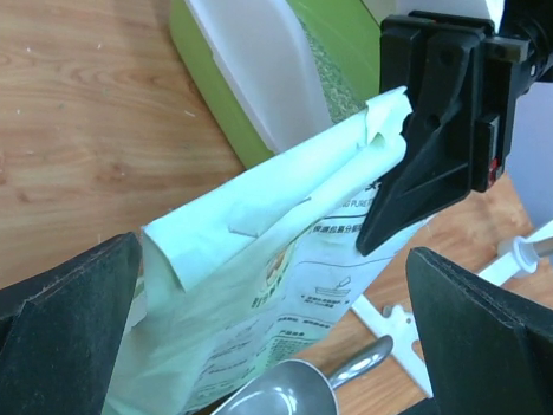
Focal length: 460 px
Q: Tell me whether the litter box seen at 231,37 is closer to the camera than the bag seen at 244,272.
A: no
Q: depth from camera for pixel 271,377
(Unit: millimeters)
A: Roughly 379 mm.
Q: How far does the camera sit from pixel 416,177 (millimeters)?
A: 258 mm from the camera.
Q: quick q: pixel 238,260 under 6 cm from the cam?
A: no
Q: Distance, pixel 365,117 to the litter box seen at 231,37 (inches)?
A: They're about 9.8 in apart.
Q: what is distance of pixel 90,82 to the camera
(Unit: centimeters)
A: Around 41.3 cm.
